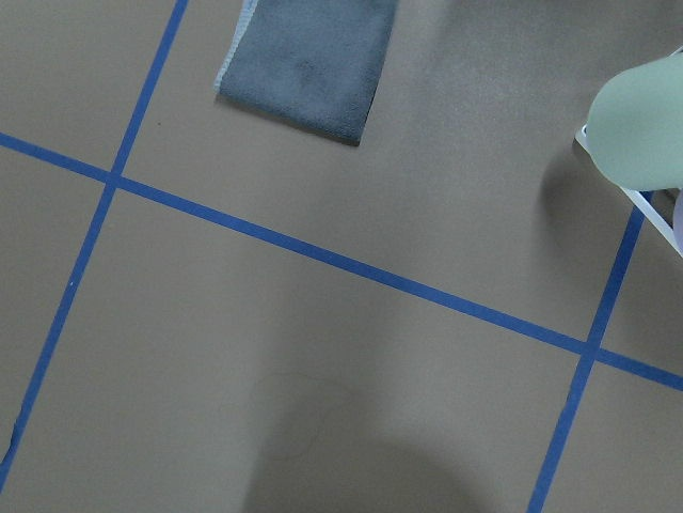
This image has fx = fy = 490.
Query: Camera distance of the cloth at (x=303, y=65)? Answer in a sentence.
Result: I'd estimate 39.0 centimeters.
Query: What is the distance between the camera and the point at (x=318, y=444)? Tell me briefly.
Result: Around 37.9 centimeters.
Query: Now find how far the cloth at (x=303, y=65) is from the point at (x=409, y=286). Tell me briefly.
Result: Straight line: 19.3 centimeters.
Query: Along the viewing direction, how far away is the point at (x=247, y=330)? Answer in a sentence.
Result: I'd estimate 39.1 centimeters.
